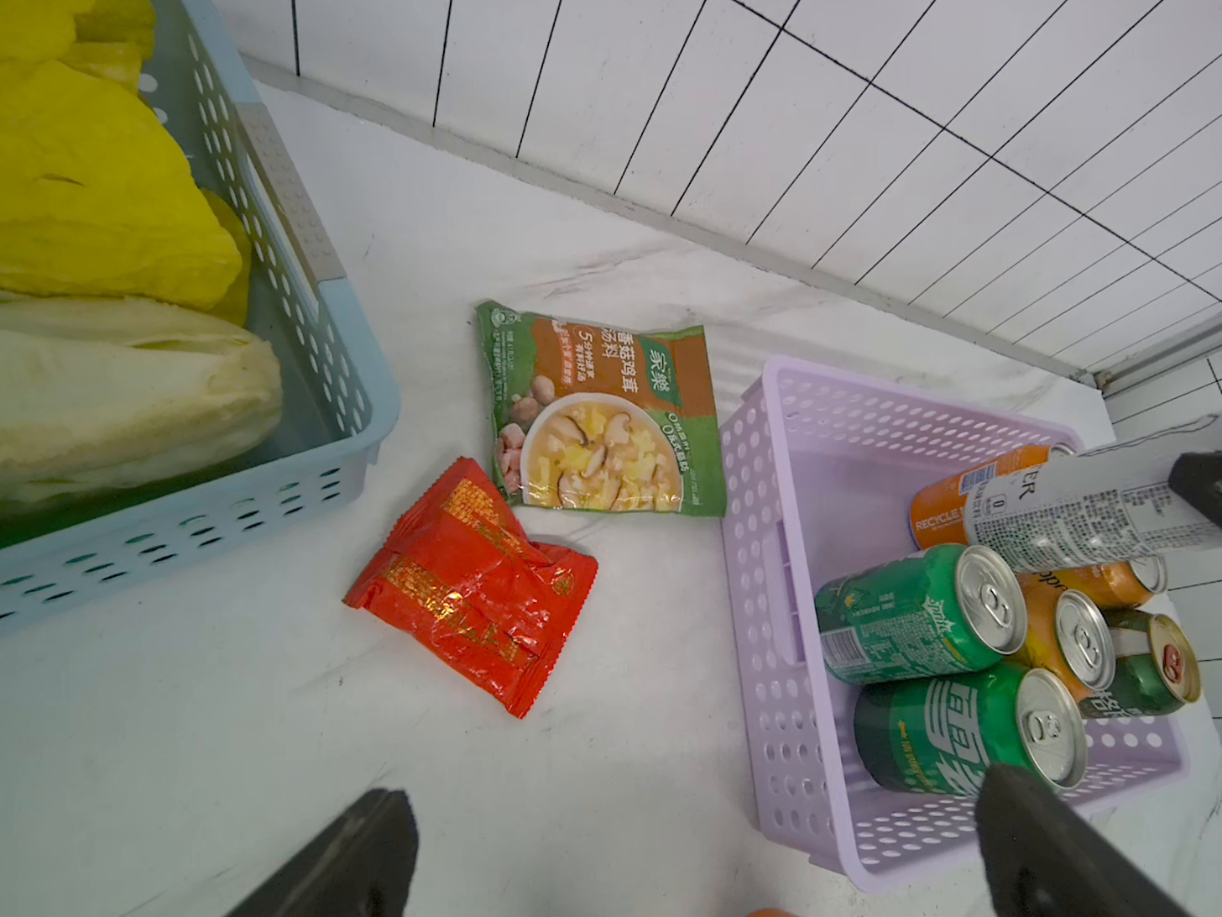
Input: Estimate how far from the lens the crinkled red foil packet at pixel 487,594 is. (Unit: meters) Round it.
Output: 0.27 m
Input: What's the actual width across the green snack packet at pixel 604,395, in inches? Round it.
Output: 6 in
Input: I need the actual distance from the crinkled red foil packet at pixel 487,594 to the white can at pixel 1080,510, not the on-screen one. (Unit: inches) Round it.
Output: 12 in
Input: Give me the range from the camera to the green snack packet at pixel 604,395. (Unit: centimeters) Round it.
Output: 35 cm
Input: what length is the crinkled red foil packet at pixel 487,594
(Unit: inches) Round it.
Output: 4 in
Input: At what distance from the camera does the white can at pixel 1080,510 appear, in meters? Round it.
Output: 0.30 m
